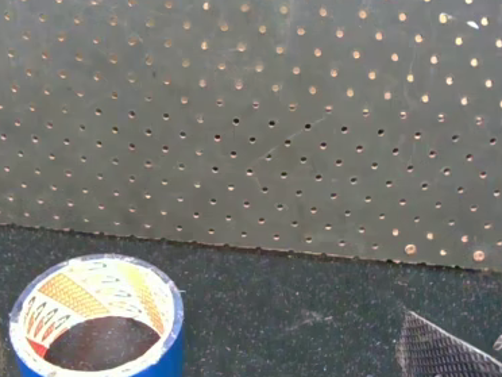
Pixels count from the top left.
If I draw an arrow from the gripper to the tape at [96, 338], does it point left or right?
Left
As seen from the camera, a string stretched from the gripper to the tape at [96, 338] would run in which direction, right or left?
Left
